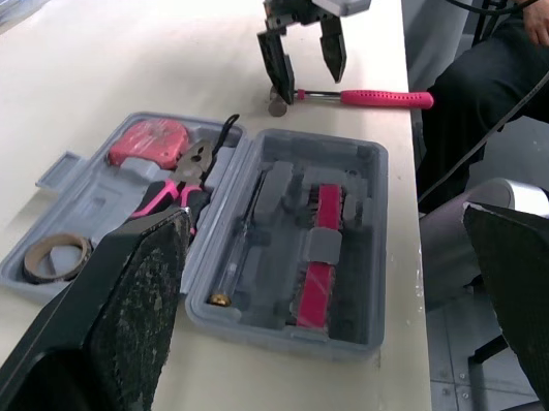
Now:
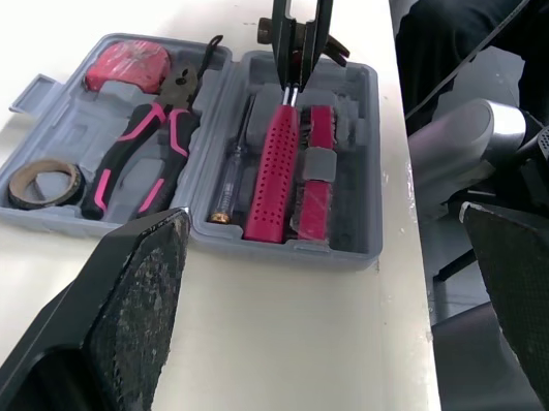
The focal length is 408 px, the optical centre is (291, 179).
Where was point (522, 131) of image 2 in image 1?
[546, 213]
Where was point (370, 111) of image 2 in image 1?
[378, 190]
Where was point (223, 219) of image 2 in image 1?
[223, 301]
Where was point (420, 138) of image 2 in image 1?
[439, 216]
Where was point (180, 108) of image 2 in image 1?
[192, 186]
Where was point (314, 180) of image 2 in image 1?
[317, 262]
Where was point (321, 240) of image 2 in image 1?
[319, 327]
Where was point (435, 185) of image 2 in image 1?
[455, 267]
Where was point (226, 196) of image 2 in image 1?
[229, 276]
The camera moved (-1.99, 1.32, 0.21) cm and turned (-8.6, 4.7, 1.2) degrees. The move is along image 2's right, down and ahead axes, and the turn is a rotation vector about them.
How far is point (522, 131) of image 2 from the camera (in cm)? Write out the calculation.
In image 1: (546, 213)
Lens distortion: small
Without the rotation = (546, 213) rotated by (8.6, -4.7, -1.2) degrees = (502, 147)
Shift in x = 502 − 522 = -20 px
Pixels from centre = 502 − 291 = 211 px
Depth = (focal length × move right − pixels from centre × move ahead) / shift = (408 × (-1.99) − 211 × 0.21) / (-20) = (-811.92 − 44.31) / (-20) = -856.23 / (-20) = 42.8 cm
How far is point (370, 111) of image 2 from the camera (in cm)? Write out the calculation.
In image 1: (378, 190)
Lens distortion: small
Without the rotation = (378, 190) rotated by (8.6, -4.7, -1.2) degrees = (344, 127)
Shift in x = 344 − 370 = -26 px
Pixels from centre = 344 − 291 = 53 px
Depth = (focal length × move right − pixels from centre × move ahead) / shift = (408 × (-1.99) − 53 × 0.21) / (-26) = (-811.92 − 11.13) / (-26) = -823.05 / (-26) = 31.7 cm
